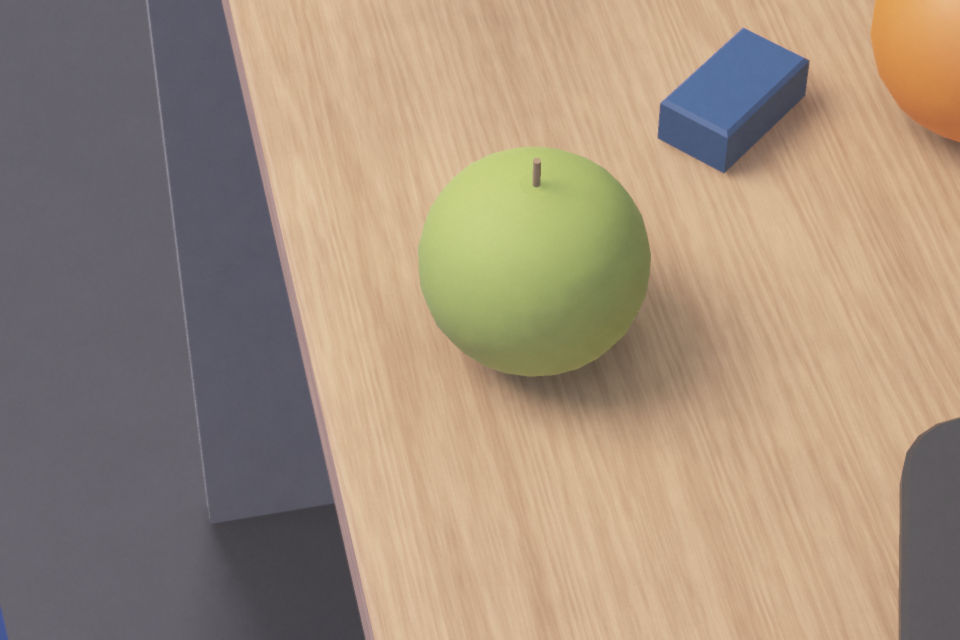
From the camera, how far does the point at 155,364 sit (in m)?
1.940

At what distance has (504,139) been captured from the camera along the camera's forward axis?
0.891 m

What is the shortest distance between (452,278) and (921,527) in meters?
0.161

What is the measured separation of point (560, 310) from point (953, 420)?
129 millimetres

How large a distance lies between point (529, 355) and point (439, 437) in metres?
0.042

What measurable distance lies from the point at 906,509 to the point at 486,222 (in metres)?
0.154

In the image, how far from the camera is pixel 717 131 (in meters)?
0.867

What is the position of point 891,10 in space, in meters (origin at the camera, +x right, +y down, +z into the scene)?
(0.139, -0.105, 0.857)

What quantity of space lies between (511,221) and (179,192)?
2.769 feet

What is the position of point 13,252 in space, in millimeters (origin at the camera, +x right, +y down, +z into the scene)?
(-372, -54, 2020)

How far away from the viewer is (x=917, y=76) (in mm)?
852

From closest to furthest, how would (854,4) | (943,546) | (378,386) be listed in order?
(943,546), (378,386), (854,4)

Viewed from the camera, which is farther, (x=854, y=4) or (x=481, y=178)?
(x=854, y=4)

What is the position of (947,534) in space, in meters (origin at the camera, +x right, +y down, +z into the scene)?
(0.140, 0.064, 0.761)

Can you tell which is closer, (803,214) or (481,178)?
(481,178)

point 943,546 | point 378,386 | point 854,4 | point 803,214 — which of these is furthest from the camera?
point 854,4

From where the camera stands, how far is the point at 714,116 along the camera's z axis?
0.870 metres

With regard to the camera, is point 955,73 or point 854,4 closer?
point 955,73

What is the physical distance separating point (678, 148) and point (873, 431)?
138 mm

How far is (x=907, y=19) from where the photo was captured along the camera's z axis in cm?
85.0

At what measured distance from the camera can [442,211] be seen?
2.582ft

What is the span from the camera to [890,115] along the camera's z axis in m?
0.900

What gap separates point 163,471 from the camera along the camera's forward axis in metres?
1.869
